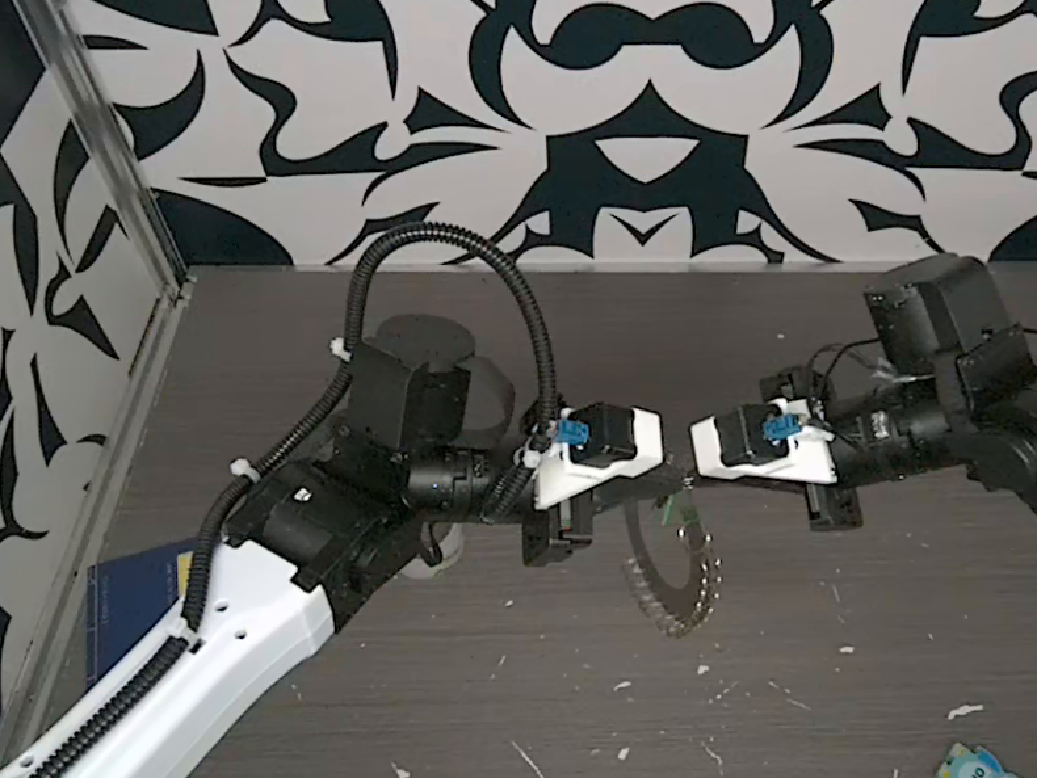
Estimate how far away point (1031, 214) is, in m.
1.221
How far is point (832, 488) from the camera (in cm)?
59.4
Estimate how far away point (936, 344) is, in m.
0.553
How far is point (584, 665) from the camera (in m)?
0.916
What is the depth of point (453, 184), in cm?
117.5
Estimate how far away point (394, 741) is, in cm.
87.2
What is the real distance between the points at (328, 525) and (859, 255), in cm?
90.1
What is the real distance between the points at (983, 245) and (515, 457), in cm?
87.0
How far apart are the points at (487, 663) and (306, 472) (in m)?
0.414
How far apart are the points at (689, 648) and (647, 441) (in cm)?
42.5
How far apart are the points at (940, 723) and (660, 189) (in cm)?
64.6
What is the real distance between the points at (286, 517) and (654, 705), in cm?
48.4
